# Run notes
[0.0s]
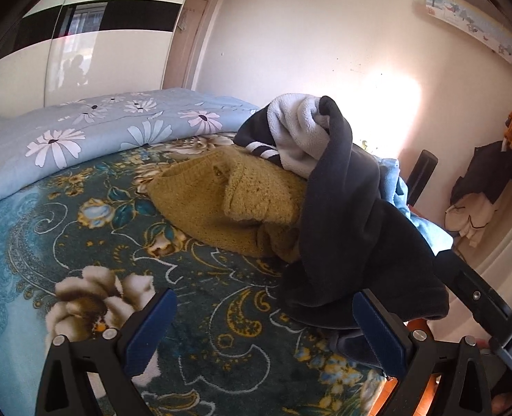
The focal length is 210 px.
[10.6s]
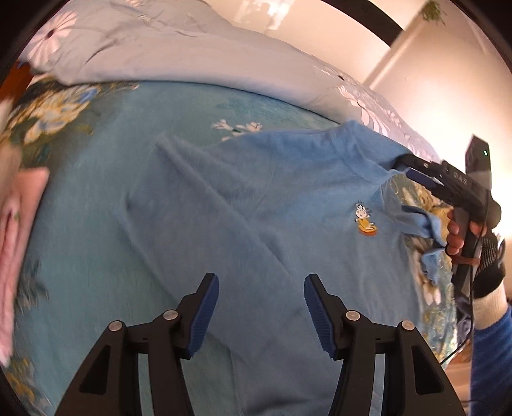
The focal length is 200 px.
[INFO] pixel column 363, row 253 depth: 24.6 cm.
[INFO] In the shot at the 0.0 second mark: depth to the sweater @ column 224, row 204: 20.2 cm.
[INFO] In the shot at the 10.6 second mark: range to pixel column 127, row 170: 19.0 cm.
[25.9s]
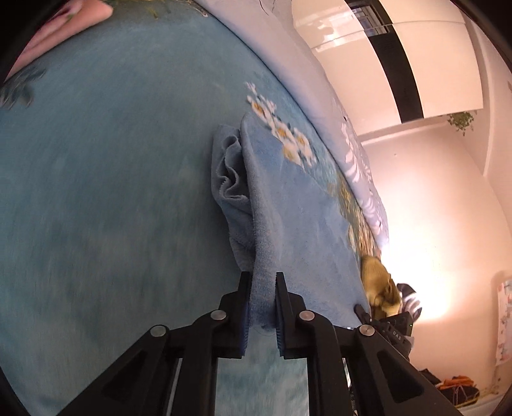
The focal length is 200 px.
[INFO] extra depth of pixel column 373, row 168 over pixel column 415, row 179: 62.0 cm.
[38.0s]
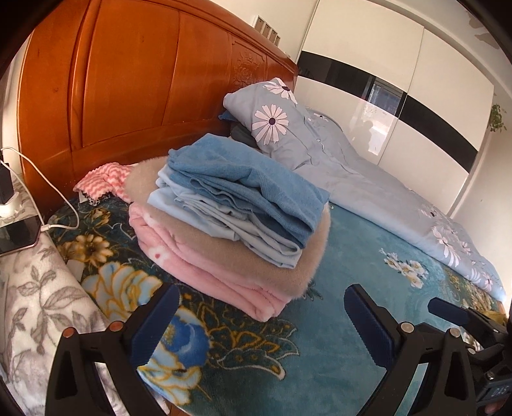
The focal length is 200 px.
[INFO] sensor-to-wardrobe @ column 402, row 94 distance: 127.8 cm.
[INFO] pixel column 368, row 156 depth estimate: 168.9 cm.
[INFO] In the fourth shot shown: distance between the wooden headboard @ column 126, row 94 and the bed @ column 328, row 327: 65.7 cm.
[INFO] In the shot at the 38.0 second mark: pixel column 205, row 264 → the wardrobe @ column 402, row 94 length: 213.2 cm.
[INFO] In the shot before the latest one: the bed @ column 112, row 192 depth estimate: 8.9 cm.
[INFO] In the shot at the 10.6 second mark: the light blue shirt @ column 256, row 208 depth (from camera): 21.3 cm.
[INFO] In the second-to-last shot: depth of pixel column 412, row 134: 251.7 cm.
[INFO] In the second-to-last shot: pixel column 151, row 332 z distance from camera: 6.0 cm.
